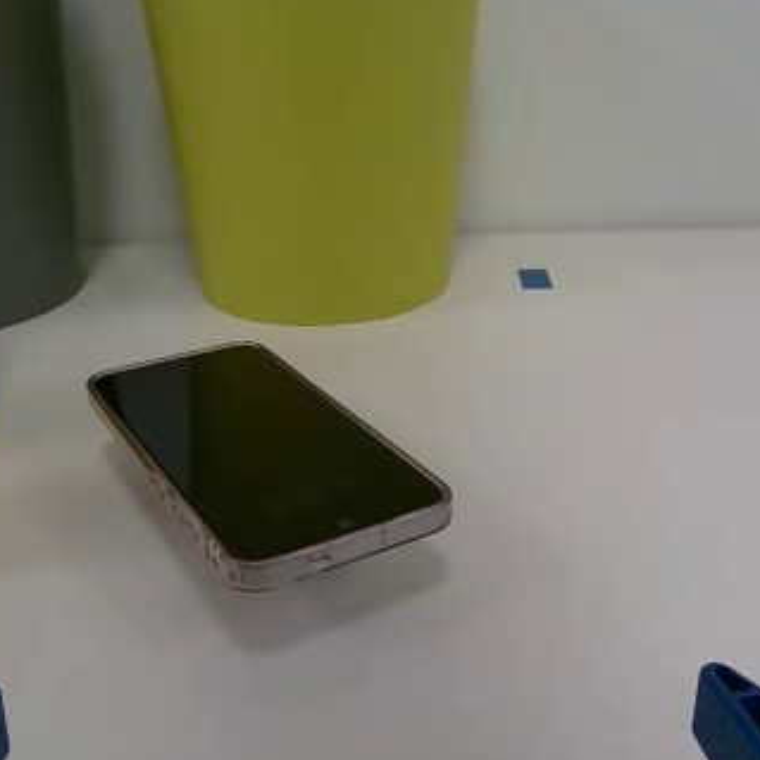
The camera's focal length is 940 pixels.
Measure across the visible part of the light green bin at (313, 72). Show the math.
True span ≈ 16.6 cm
Edge pixels: (163, 92), (465, 92)
Span in the image = 465 − 163 = 302 px
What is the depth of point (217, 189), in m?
0.51
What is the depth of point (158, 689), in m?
0.28
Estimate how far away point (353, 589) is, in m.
0.32
